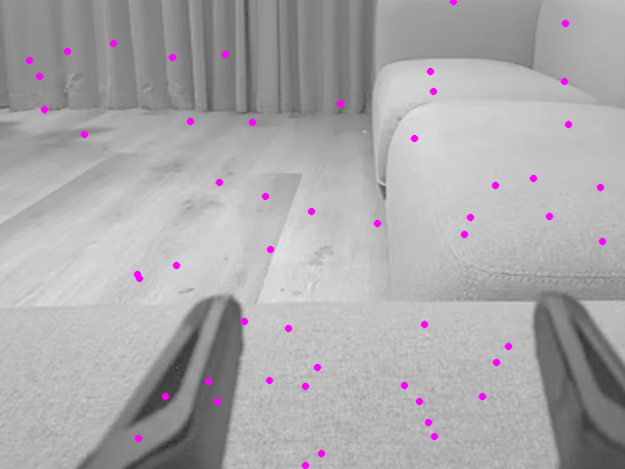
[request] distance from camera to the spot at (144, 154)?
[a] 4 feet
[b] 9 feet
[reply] [b]
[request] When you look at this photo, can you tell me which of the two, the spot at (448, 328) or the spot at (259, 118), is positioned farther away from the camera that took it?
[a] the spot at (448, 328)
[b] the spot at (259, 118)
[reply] [b]
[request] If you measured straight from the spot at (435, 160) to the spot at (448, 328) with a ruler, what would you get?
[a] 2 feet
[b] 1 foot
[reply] [a]
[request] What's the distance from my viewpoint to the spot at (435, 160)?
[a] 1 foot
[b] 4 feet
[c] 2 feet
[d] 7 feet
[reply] [b]
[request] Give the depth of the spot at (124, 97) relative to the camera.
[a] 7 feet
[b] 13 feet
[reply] [b]
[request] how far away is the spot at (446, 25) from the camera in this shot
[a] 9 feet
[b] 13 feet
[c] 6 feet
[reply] [a]
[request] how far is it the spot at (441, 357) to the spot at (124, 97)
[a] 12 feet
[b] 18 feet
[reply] [a]
